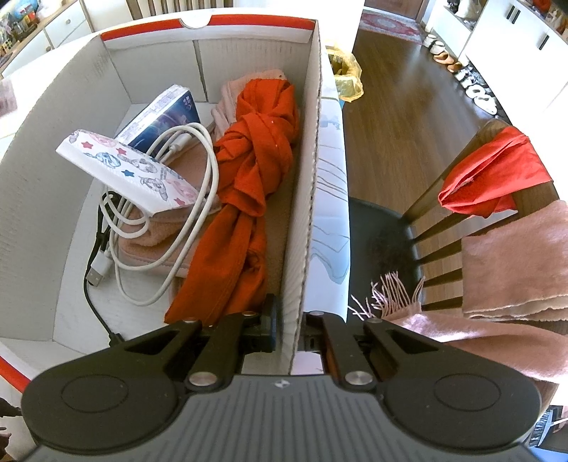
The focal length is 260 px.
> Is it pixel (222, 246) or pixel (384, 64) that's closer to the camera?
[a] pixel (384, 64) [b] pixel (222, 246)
[b]
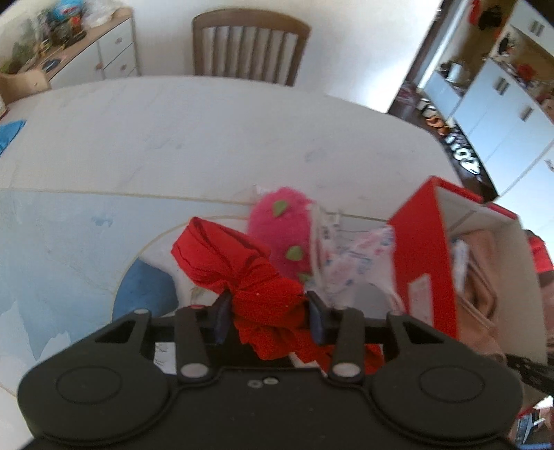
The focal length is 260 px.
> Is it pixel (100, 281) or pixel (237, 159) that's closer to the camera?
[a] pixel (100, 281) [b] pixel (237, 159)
[a]
